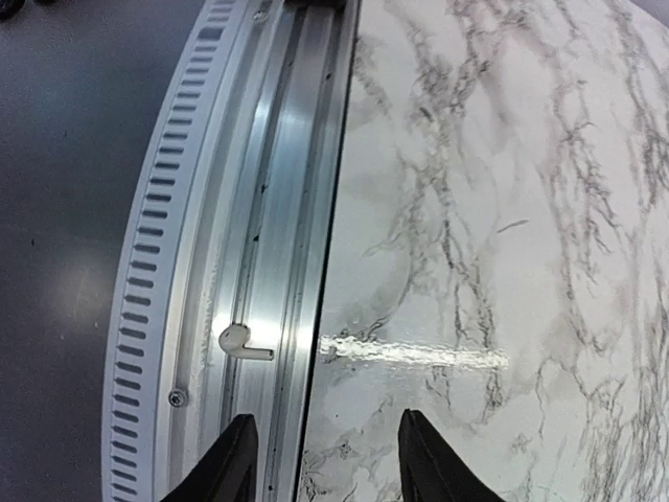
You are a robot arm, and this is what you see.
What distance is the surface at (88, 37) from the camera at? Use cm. The surface at (88, 37) sits about 23.0 cm away.
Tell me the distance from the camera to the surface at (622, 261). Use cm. That's 22.6 cm.
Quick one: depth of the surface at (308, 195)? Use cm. That's 21.6 cm.
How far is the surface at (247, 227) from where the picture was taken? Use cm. Close to 21.0 cm.
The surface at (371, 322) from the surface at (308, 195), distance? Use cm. That's roughly 8.4 cm.
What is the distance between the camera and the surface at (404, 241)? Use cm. Maybe 21.4 cm.
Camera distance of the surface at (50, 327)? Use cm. Its depth is about 18.8 cm.
